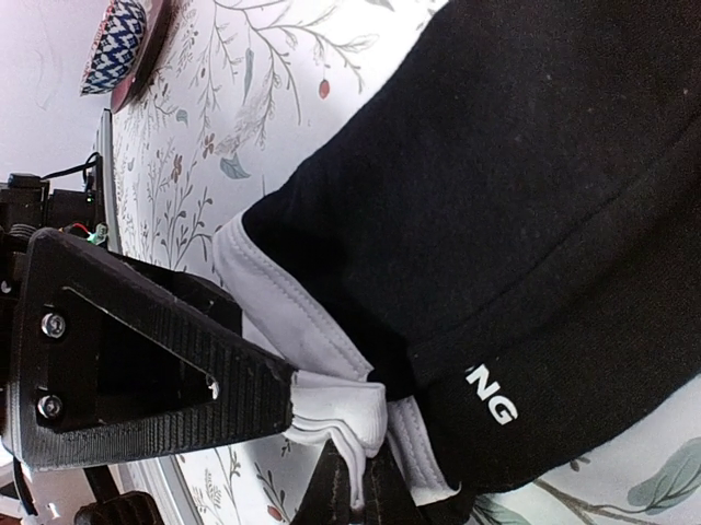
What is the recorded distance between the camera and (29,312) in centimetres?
6.8

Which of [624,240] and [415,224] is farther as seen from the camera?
[415,224]

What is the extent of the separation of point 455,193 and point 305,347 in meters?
0.06

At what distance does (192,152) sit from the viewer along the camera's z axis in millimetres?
201

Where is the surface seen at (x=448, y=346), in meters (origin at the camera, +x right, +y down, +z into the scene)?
(0.021, 0.019, 0.080)

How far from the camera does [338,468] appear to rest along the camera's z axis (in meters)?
0.07

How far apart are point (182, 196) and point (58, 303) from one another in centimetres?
14.5

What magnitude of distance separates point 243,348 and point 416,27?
0.341 ft

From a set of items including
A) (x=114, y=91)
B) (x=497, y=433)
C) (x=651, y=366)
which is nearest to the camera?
(x=651, y=366)

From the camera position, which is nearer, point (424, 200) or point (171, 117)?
point (424, 200)

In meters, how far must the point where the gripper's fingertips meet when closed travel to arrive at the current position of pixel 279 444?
0.06

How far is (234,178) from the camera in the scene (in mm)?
163

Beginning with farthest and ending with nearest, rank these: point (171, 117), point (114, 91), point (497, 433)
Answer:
point (114, 91) → point (171, 117) → point (497, 433)

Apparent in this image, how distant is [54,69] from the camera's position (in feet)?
1.27

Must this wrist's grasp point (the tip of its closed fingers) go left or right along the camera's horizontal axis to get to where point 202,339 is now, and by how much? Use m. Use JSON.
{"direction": "left", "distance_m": 0.034}

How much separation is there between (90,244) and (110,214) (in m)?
0.34

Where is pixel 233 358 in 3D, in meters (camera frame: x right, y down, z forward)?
(-0.026, 0.021, 0.076)

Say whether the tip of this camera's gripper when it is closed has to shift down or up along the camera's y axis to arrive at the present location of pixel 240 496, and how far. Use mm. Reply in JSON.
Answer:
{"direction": "down", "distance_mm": 67}

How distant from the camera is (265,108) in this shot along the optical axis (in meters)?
0.15

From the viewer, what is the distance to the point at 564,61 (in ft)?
0.20

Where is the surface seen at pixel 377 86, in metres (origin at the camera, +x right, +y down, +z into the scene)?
(0.008, -0.055, 0.109)

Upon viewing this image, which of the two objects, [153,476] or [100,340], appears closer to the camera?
[100,340]

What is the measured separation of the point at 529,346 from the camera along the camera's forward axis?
6.8cm

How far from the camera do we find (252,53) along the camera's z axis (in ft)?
0.54

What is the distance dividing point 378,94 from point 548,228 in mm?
57

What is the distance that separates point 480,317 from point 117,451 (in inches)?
3.56

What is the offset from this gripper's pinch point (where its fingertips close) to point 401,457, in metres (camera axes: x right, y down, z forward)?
(0.010, -0.005, -0.013)
